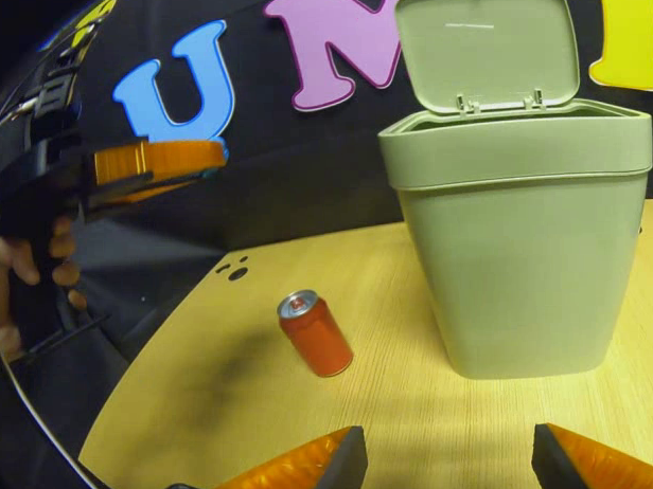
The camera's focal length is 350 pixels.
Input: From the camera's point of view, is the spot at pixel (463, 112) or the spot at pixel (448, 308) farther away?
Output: the spot at pixel (463, 112)
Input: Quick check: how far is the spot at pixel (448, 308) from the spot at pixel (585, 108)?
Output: 278 millimeters
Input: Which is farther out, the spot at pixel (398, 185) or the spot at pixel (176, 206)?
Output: the spot at pixel (176, 206)
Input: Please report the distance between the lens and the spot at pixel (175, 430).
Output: 406 millimeters
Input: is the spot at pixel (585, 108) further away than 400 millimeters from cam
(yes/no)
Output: no
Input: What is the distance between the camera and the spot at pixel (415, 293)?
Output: 485 millimeters
